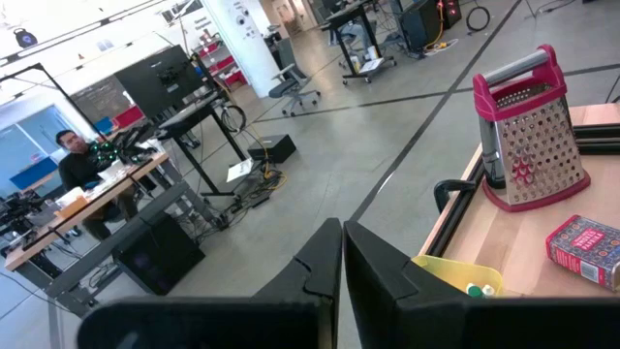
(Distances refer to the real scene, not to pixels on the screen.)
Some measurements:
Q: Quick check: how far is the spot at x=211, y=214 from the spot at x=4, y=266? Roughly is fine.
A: 143 cm
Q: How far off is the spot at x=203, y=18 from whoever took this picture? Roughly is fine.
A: 525 cm
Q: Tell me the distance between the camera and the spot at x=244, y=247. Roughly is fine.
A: 249 cm
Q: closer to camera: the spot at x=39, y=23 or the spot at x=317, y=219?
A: The spot at x=317, y=219
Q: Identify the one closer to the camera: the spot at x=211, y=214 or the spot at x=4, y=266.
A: The spot at x=4, y=266
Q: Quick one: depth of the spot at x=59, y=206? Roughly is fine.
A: 241 cm
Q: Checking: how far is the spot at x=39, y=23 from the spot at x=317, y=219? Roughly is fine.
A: 469 cm
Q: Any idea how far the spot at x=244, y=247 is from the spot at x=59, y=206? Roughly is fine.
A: 147 cm
